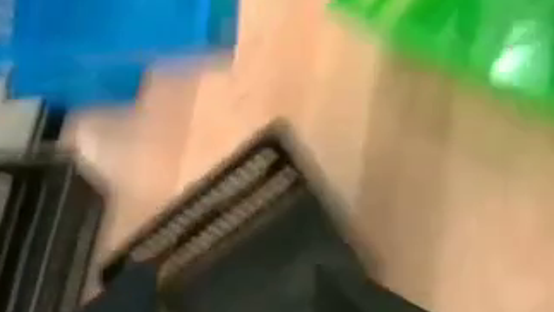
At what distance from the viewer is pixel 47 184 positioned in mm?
453

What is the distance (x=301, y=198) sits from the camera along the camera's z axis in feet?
1.168

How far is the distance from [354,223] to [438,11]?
141 mm

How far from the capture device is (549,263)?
28.0 cm

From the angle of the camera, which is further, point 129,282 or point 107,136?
point 107,136

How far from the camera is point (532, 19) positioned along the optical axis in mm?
333

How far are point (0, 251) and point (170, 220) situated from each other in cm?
20.2

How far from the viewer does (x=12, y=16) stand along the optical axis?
0.790 ft

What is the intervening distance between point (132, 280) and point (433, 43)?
9.46 inches

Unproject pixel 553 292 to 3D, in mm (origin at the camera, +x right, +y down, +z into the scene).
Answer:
(125, 64, 274)

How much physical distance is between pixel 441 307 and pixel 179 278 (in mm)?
172

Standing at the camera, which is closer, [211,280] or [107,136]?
[211,280]

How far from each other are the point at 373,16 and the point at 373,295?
0.255m

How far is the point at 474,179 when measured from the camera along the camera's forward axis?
31.2 centimetres

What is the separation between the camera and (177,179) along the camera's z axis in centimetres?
41.3

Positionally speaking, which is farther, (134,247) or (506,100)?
(134,247)

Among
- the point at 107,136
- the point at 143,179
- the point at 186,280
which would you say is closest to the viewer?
the point at 186,280

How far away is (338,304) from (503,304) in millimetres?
217

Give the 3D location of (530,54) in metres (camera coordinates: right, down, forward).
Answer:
(0.133, -0.054, 0.325)

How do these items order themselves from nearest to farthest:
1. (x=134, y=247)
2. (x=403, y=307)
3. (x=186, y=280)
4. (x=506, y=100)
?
1. (x=403, y=307)
2. (x=506, y=100)
3. (x=134, y=247)
4. (x=186, y=280)

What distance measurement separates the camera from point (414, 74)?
0.354 meters

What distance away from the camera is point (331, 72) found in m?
0.383

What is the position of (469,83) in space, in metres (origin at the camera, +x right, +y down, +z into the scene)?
(0.105, -0.040, 0.334)
